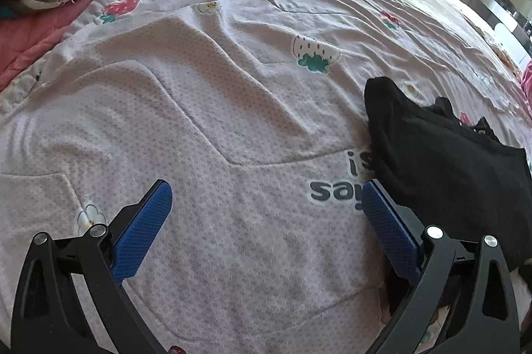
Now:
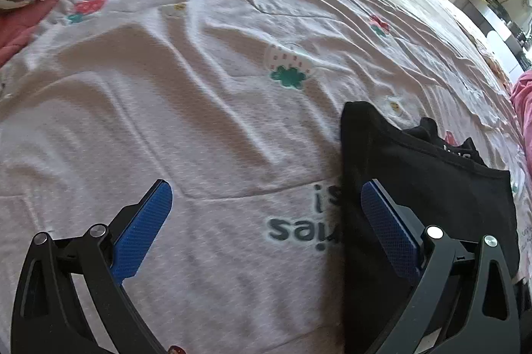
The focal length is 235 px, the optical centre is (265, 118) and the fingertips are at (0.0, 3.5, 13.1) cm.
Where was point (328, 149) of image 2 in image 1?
[356, 121]
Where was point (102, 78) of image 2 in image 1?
[144, 65]
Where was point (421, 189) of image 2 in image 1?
[443, 154]
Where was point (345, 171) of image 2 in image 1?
[373, 140]
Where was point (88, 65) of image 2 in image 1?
[129, 55]
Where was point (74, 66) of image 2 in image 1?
[113, 56]
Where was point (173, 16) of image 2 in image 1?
[205, 12]
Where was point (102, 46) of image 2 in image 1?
[141, 38]
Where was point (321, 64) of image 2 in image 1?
[342, 51]
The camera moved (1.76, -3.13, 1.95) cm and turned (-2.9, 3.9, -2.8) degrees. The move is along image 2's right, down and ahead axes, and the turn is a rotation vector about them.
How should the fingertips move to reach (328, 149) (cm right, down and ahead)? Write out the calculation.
Same point in image 1: (356, 121)
Lens distortion: small
Without the rotation = (356, 121) rotated by (2.9, -3.9, 2.8) degrees = (338, 113)
Disparity in y = 113 - 149 = -36 px
Pixels from centre = 113 - 118 = -5 px
Depth = (focal length × move down - pixels from centre × move ahead) / disparity = (235 × (-3.13) - (-5) × 1.95) / (-36) = (-735.55 - (-9.75)) / (-36) = -725.8 / (-36) = 20.2 cm
Right of the camera ≈ 5.6 cm
Down from the camera ≈ 2.7 cm
From the fingertips = (right, down, depth) - fingertips = (5.6, 2.7, 20.2) - (0.0, 3.5, 13.1) = (5.6, -0.8, 7.1) cm
Would closing now pinch that exact spot? no
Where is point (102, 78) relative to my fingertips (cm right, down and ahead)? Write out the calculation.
Same point in image 1: (144, 65)
Lens distortion: noticeable, but triangulation still works here
Without the rotation = (144, 65) rotated by (2.9, -3.9, 2.8) degrees = (124, 43)
Disparity in y = 43 - 78 = -35 px
Pixels from centre = 43 - 118 = -75 px
Depth = (focal length × move down - pixels from centre × move ahead) / disparity = (235 × (-3.13) - (-75) × 1.95) / (-35) = (-735.55 - (-146.25)) / (-35) = -589.3 / (-35) = 16.8 cm
Right of the camera ≈ -14.2 cm
Down from the camera ≈ -3.5 cm
From the fingertips = (right, down, depth) - fingertips = (-14.2, -3.5, 16.8) - (0.0, 3.5, 13.1) = (-14.2, -7.0, 3.7) cm
Would closing now pinch that exact spot? no
